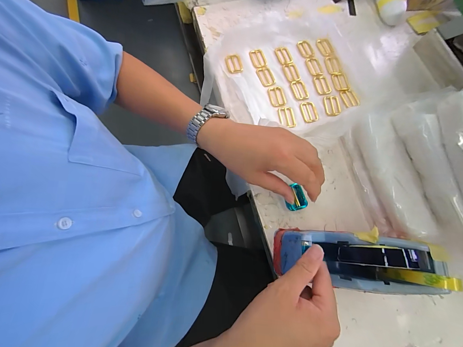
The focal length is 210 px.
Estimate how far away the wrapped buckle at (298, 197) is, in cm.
35.8
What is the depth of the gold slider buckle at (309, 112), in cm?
41.9
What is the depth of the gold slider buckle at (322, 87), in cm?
43.9
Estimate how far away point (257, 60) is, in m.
0.446
